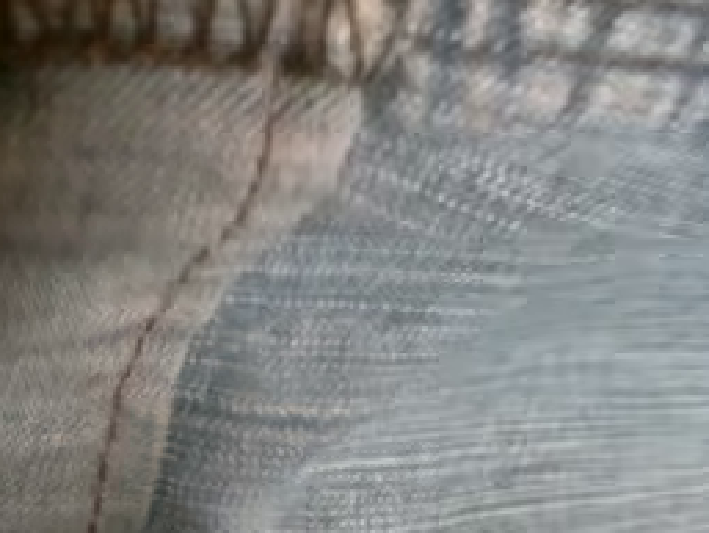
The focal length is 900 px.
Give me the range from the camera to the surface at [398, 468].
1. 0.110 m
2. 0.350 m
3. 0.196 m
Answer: 1
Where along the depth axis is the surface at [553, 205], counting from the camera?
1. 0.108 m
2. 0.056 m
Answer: 1
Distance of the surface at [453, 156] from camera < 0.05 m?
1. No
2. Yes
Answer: 1
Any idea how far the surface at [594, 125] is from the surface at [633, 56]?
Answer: 0.009 m
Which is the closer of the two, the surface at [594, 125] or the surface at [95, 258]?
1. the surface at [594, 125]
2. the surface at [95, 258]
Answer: 2
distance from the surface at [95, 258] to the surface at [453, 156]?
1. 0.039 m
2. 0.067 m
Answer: 1
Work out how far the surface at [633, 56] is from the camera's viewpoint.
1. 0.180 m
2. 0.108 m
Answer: 2
